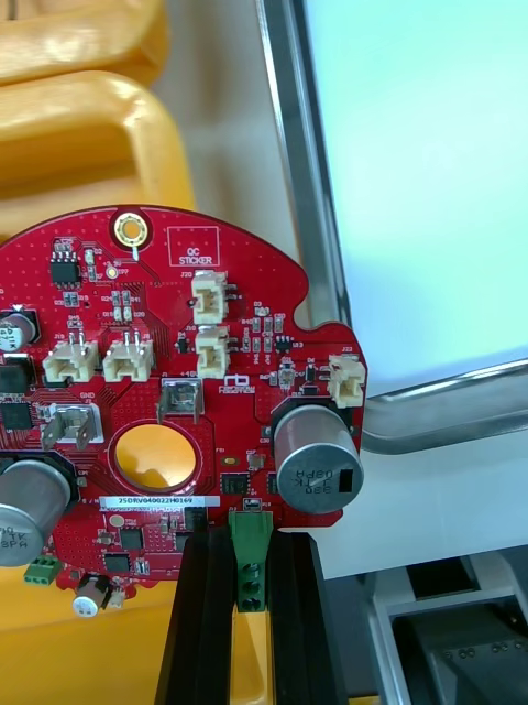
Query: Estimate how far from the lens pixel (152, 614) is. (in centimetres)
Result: ~28.3 centimetres
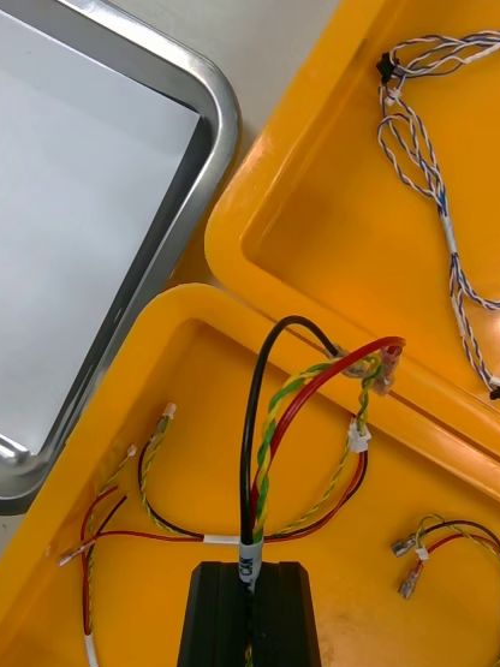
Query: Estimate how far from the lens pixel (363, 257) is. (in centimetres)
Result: ~26.2 centimetres
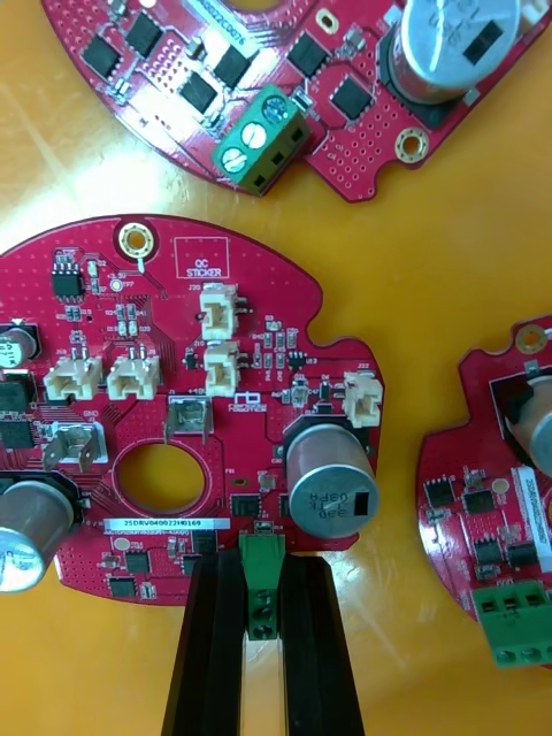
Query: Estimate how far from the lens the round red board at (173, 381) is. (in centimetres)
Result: ~8.9 centimetres
